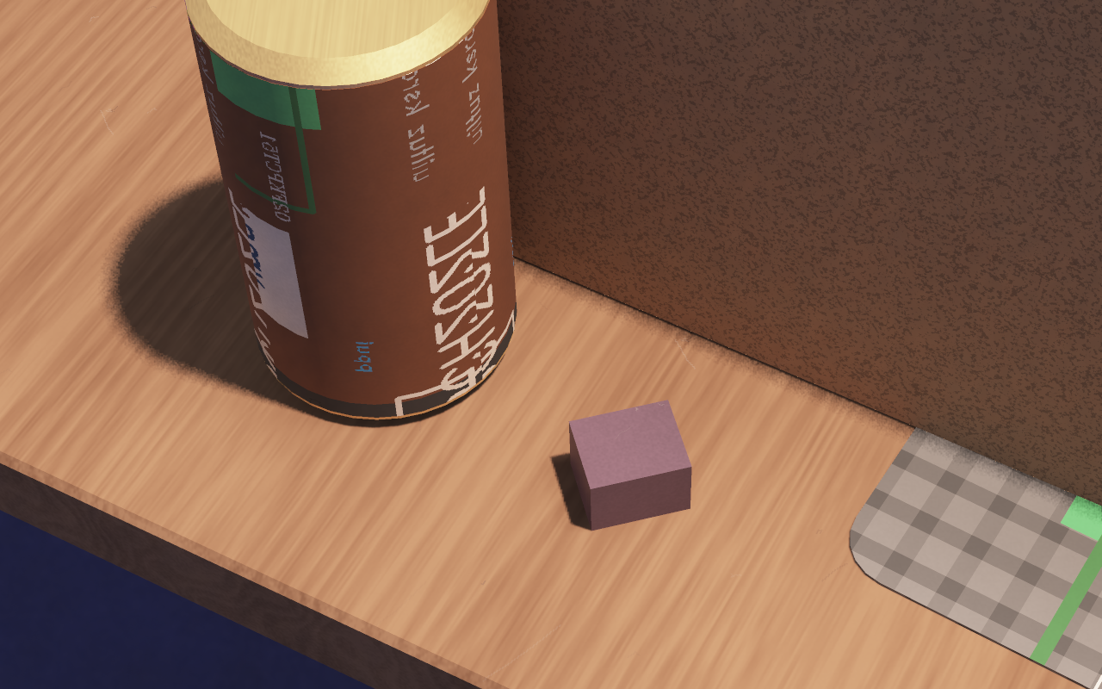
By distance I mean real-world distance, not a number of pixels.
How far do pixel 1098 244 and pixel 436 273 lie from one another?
0.480ft

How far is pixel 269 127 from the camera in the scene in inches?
18.47

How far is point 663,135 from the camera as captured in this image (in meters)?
0.51

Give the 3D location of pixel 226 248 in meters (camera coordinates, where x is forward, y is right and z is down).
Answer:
(0.585, -0.085, -0.025)

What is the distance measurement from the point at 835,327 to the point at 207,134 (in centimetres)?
18.8

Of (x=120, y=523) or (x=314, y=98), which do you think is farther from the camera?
(x=120, y=523)

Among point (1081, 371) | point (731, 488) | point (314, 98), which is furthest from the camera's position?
point (731, 488)

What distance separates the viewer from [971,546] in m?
0.52

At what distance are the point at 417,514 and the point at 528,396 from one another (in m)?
0.04

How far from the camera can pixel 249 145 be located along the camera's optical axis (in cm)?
47.9

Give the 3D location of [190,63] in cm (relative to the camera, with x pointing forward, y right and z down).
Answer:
(62.9, -10.1, -7.9)

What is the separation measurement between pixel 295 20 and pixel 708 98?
0.311 ft

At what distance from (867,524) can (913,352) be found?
0.04m

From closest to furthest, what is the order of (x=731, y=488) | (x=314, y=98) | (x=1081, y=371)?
(x=314, y=98)
(x=1081, y=371)
(x=731, y=488)

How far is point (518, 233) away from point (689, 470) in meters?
0.09

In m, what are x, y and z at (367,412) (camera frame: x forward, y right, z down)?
(0.542, -0.045, 0.017)

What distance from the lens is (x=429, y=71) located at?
18.14 inches

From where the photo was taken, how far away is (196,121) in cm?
61.4

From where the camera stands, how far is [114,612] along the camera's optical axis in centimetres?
128.2

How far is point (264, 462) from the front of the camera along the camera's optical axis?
54.2cm

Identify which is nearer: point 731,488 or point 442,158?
point 442,158

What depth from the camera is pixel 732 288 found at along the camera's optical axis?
541mm
